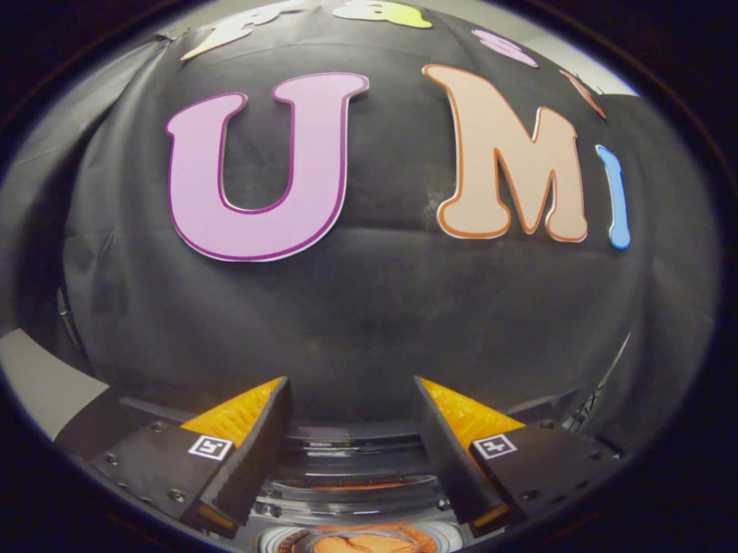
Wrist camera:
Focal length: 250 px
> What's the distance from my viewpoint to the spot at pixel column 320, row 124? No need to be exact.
~23 cm
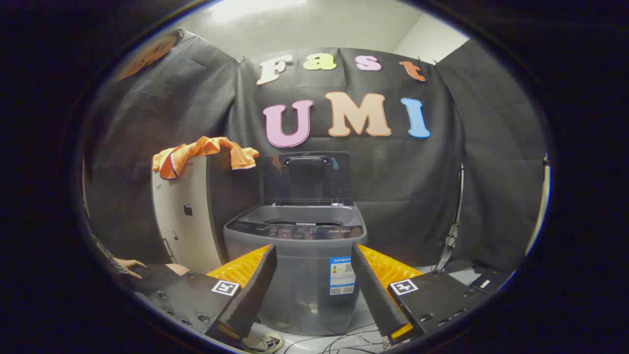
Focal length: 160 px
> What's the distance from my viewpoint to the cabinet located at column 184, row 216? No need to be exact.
~35 cm
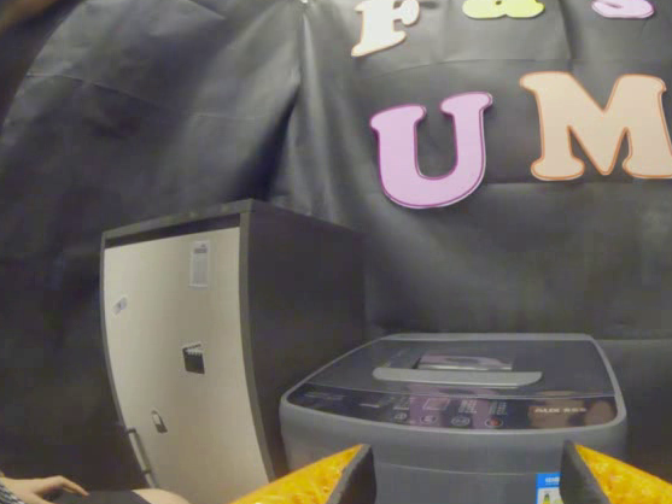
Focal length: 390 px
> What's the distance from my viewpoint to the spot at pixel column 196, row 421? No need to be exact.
~47 cm
